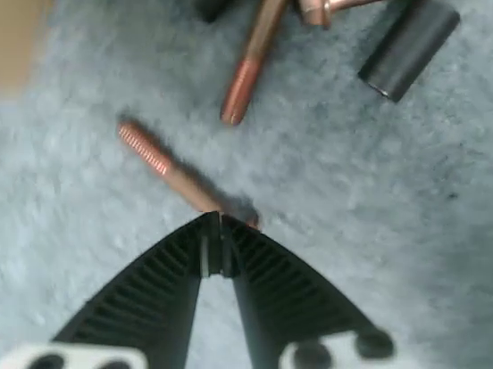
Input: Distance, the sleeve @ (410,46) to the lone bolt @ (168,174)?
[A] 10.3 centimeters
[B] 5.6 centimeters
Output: [A] 10.3 centimeters
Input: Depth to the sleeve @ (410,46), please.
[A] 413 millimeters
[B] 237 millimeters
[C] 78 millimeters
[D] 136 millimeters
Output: [D] 136 millimeters
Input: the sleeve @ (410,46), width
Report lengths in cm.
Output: 1.7 centimeters.
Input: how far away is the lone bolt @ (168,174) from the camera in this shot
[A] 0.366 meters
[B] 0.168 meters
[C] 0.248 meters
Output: [B] 0.168 meters
